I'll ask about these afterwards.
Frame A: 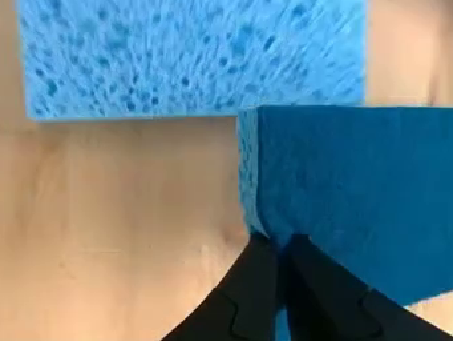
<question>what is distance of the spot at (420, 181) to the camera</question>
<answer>about 5.1 in</answer>
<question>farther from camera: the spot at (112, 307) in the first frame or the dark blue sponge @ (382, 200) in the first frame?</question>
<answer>the spot at (112, 307) in the first frame</answer>
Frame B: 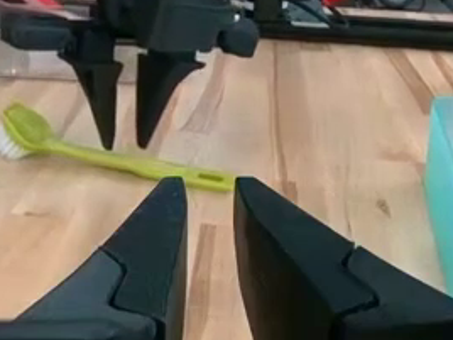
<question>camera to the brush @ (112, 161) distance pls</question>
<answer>about 16.8 in</answer>
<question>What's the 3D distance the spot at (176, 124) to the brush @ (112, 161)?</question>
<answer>about 3.7 in</answer>
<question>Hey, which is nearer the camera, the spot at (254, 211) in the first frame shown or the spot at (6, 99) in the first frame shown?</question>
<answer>the spot at (254, 211) in the first frame shown</answer>
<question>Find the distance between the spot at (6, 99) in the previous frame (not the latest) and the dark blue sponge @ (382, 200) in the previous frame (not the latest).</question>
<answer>about 4.6 in</answer>
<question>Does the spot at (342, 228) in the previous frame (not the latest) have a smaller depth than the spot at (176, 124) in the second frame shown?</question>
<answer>yes</answer>
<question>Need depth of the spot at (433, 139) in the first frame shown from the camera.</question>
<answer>about 5.2 in</answer>
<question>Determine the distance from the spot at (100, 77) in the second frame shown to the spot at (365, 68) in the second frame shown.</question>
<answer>about 15.2 in</answer>
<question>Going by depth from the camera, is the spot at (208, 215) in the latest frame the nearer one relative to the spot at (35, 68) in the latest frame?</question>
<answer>yes</answer>
